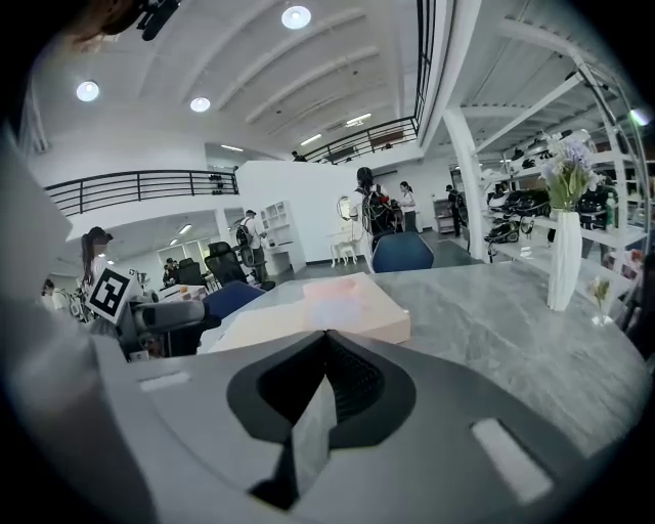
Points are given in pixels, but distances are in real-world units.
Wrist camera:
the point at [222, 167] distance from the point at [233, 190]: 1.64 m
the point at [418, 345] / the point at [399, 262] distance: 0.90 m
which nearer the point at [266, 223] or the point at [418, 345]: the point at [418, 345]
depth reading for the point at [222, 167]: 5.18 m
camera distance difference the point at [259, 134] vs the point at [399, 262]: 4.56 m
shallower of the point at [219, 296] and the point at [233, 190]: the point at [219, 296]
